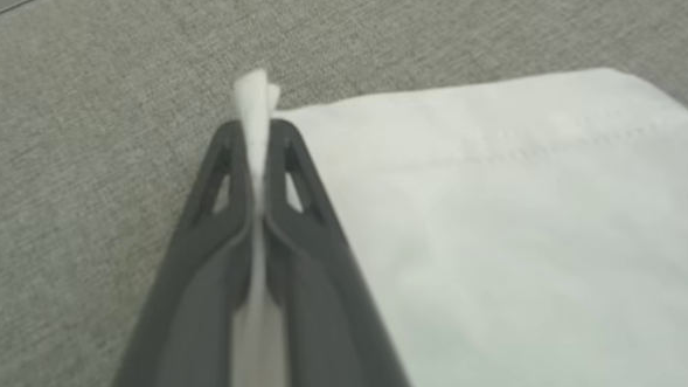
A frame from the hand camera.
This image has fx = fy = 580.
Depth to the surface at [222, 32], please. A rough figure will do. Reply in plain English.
Around 0.14 m.
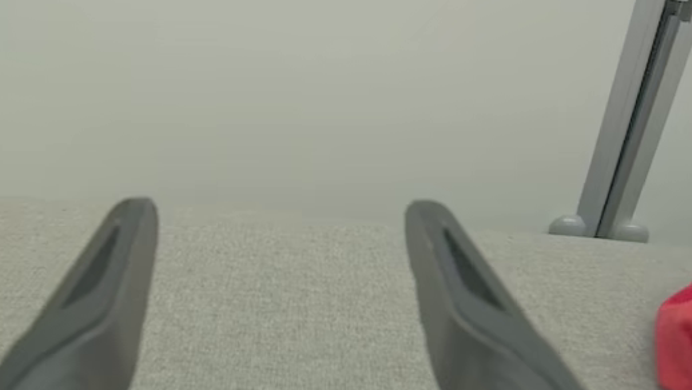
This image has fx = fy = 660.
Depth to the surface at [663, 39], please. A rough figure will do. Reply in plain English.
Around 0.69 m.
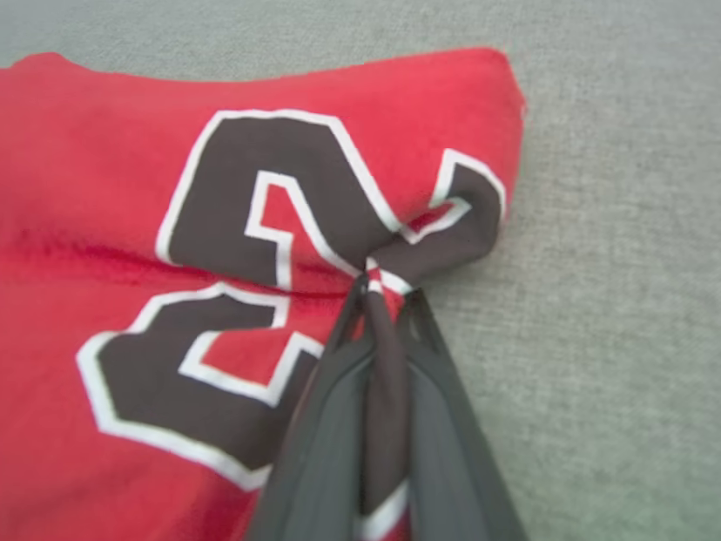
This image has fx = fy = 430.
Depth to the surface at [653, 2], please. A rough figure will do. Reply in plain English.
Around 0.16 m.
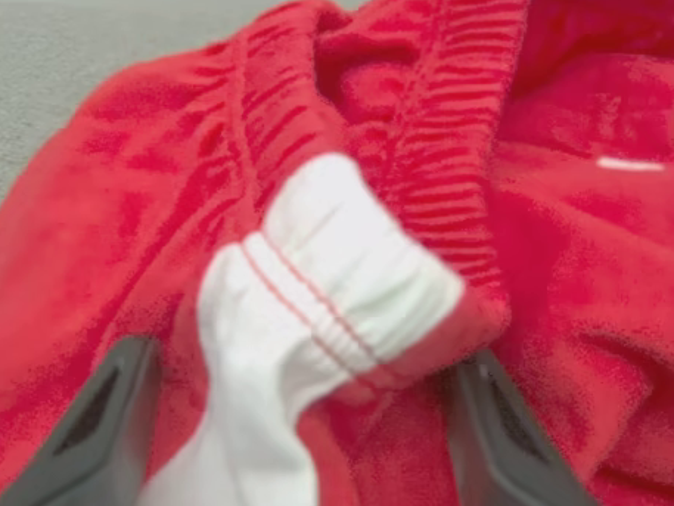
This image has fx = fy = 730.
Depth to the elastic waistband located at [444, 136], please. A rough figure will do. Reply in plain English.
Around 0.11 m.
